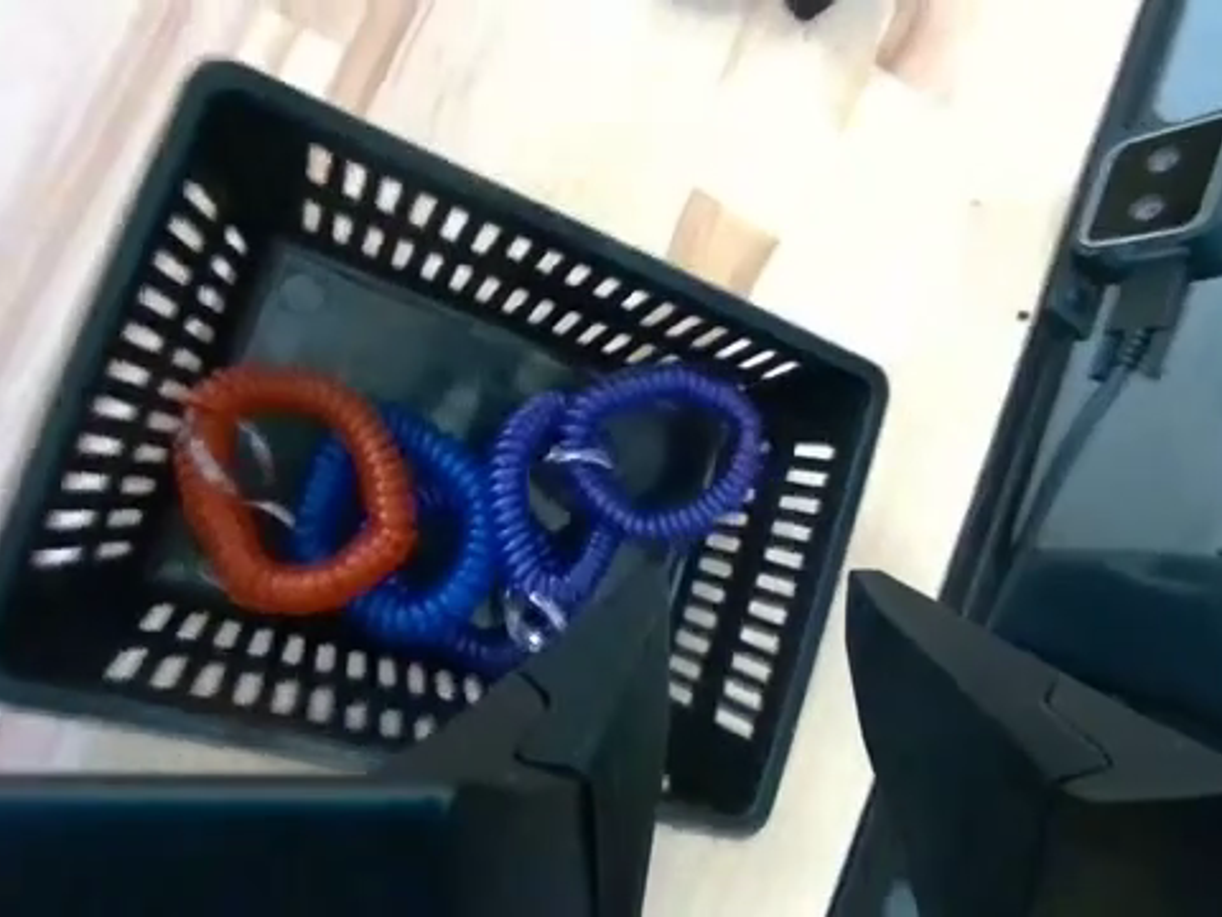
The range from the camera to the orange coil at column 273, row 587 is 0.173 m.
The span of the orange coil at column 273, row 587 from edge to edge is 0.044 m.
